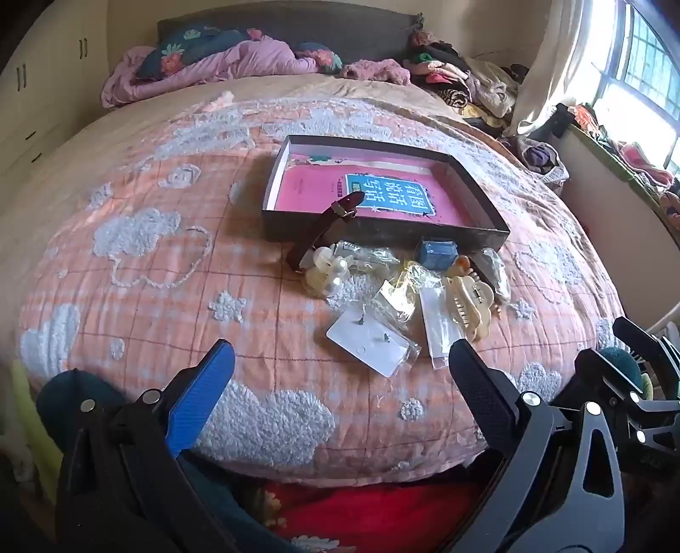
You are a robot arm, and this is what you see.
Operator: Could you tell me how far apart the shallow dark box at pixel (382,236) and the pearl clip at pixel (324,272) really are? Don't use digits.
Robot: eight centimetres
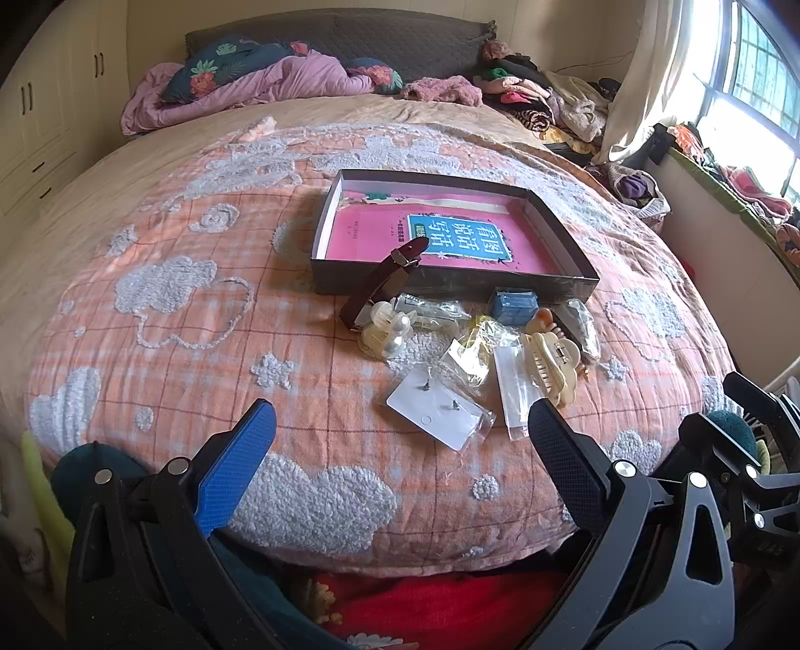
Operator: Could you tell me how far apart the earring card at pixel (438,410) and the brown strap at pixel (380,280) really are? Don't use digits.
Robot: eleven centimetres
